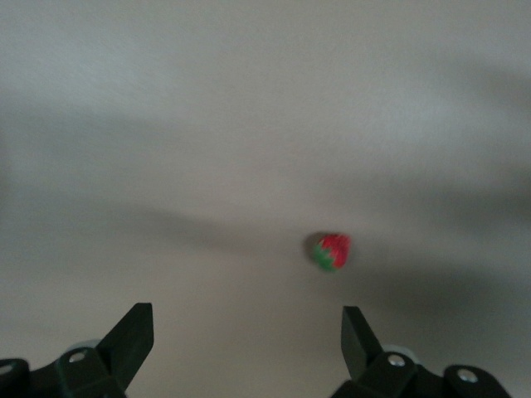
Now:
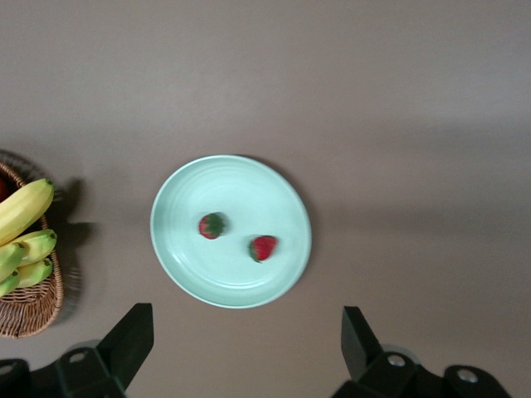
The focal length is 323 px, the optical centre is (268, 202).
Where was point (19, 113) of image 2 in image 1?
out of view
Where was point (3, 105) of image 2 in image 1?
out of view
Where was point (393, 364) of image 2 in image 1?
on the gripper
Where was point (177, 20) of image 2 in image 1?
out of view
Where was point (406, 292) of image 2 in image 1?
[86, 283]
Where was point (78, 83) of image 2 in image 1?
out of view
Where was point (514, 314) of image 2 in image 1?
[214, 329]
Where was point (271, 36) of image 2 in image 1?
out of view
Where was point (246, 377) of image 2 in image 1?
out of view
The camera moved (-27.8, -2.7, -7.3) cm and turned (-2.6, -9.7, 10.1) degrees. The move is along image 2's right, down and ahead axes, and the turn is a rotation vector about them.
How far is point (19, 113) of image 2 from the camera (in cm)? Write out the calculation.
Match in image 1: out of view, so can't triangulate
Estimated depth ≈ 41.5 cm
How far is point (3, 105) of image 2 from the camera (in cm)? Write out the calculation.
Match in image 1: out of view, so can't triangulate
Estimated depth ≈ 41.5 cm
